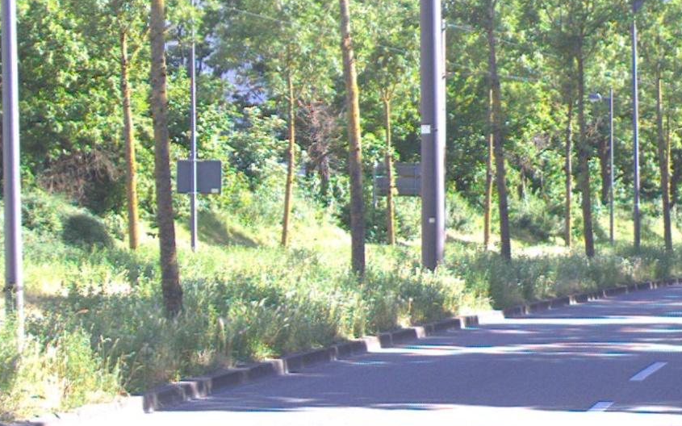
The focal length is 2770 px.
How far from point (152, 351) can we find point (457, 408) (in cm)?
237

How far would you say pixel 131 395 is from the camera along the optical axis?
20.1 metres

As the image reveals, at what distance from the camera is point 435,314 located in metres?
33.7

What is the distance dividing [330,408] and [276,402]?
3.01 ft

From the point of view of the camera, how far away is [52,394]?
18898 millimetres

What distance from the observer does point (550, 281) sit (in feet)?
140

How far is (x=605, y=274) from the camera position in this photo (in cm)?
4877

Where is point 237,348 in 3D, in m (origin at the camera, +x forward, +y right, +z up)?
(24.28, -0.91, -1.19)

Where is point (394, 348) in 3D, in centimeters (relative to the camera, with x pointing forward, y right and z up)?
(2993, 57, -146)

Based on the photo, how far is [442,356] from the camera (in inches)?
1125

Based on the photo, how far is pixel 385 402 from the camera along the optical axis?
72.0 feet

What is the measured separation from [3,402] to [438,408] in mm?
4415

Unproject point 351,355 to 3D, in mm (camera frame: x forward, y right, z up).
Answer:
(27793, 107, -1423)

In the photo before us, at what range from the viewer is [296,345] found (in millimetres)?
25902

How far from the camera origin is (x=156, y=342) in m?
21.3

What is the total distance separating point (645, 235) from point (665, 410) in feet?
126
